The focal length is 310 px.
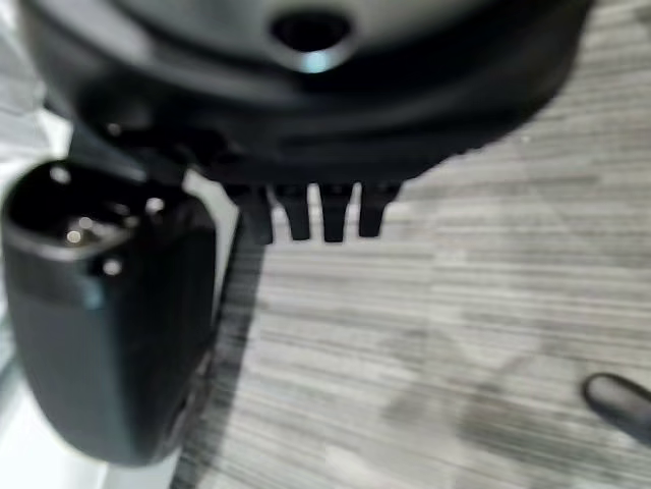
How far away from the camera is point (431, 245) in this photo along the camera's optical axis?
630 mm

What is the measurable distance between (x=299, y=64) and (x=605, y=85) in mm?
782

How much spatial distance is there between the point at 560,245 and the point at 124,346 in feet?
2.131

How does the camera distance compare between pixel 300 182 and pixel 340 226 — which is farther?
pixel 340 226

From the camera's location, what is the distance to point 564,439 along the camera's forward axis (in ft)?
1.546

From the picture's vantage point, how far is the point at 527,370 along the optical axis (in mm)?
512

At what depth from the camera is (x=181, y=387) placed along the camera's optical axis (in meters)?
0.087

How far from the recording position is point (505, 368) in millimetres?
526

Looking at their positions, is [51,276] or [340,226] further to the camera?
[340,226]

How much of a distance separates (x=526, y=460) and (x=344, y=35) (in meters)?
0.653

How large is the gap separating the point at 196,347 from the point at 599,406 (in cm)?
62.0

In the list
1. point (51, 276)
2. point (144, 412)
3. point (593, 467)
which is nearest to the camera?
point (51, 276)

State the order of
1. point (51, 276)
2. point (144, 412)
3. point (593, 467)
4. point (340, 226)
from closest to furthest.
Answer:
point (51, 276) → point (144, 412) → point (340, 226) → point (593, 467)

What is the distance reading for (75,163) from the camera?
6.6 centimetres

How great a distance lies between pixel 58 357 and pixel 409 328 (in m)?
0.604

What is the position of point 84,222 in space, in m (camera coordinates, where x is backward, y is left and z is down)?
(-0.063, 0.049, -0.007)

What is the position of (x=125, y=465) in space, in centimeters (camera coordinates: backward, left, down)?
(-9.0, 5.9, 6.2)

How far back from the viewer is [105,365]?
0.217 feet

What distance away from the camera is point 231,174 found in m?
0.074

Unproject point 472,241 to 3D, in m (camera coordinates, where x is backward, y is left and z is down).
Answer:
(-0.596, -0.288, -0.025)

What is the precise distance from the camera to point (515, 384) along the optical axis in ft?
1.687

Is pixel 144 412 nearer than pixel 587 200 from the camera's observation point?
Yes

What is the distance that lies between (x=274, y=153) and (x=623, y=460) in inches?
26.07
